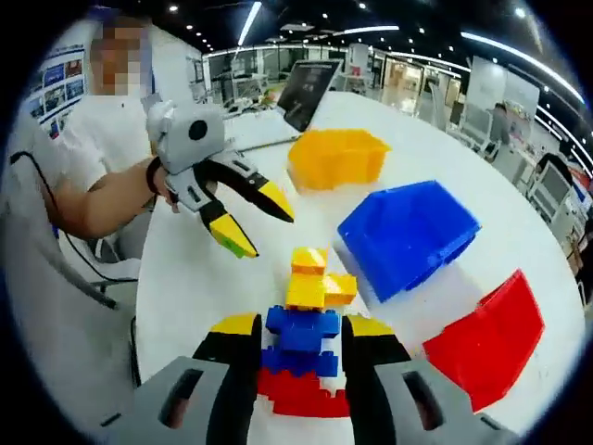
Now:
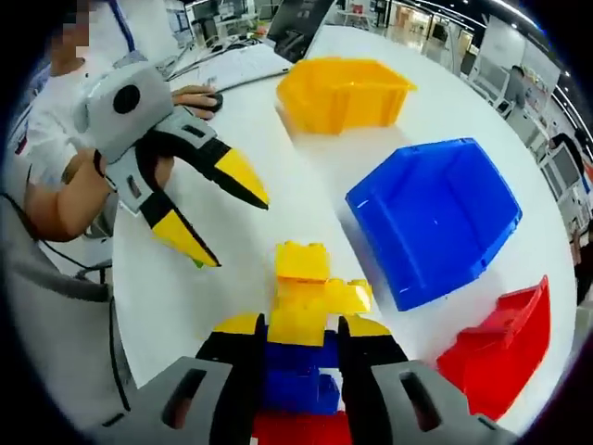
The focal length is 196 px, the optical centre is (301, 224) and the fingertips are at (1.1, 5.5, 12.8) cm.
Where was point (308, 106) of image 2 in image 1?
[310, 166]
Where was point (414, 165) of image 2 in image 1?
[384, 203]
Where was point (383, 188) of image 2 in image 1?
[363, 221]
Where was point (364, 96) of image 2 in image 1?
[353, 158]
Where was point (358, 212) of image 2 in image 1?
[346, 239]
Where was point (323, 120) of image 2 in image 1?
[322, 178]
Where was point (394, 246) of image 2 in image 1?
[373, 261]
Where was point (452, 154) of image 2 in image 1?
[416, 192]
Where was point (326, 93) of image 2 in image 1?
[324, 156]
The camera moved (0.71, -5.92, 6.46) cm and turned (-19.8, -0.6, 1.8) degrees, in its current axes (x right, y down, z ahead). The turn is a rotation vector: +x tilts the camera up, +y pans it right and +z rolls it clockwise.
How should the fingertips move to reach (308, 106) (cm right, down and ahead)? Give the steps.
Match in image 1: (310, 166)
Lens distortion: too large to triangulate
Estimated depth: about 20.9 cm
Right of the camera: about 0.8 cm
Down from the camera: about -14.5 cm
Offset = (right, down, depth) - fingertips = (0.8, -14.5, 20.9) - (1.1, 5.5, 12.8) = (-0.3, -20.0, 8.1) cm
Would the fingertips close on that exact spot? no
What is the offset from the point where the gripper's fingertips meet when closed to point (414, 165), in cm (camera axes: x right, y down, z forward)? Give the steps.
Match in image 1: (384, 203)
Lens distortion: too large to triangulate
Estimated depth: about 15.0 cm
Right of the camera: about 10.2 cm
Down from the camera: about -5.3 cm
Offset = (right, down, depth) - fingertips = (10.2, -5.3, 15.0) - (1.1, 5.5, 12.8) = (9.1, -10.8, 2.2) cm
Would the fingertips close on that exact spot? no
